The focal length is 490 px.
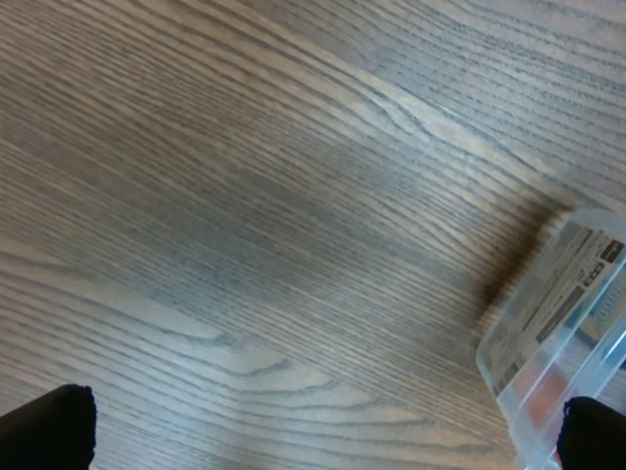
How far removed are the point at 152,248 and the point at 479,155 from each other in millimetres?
181

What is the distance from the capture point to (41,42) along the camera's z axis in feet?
0.78

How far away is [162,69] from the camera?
242 millimetres

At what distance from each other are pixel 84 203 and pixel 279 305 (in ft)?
0.38

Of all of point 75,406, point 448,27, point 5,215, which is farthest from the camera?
point 5,215

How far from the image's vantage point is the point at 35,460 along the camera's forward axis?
7.8 cm

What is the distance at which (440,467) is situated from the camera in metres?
0.30

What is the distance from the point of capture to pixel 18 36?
23.8 centimetres

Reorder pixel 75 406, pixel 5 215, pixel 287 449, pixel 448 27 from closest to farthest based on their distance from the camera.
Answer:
pixel 75 406, pixel 448 27, pixel 5 215, pixel 287 449

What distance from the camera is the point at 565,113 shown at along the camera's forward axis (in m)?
0.25

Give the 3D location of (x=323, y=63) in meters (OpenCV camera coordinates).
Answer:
(0.005, -0.085, 0.242)

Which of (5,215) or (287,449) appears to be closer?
(5,215)

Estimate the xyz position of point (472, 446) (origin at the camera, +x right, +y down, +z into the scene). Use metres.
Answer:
(0.100, 0.133, 0.300)

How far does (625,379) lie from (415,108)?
0.689 feet

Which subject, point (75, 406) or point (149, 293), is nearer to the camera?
point (75, 406)

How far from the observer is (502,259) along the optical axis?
26.8 cm

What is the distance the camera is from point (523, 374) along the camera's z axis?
218mm

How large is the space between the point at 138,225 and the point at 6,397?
0.444 ft

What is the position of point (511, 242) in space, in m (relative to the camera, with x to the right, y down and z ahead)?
(0.110, 0.004, 0.266)

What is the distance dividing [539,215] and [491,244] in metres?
0.03

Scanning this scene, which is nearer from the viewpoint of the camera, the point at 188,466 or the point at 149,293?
the point at 149,293

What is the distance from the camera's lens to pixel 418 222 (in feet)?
0.86

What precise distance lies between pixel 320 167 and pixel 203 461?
19.5cm
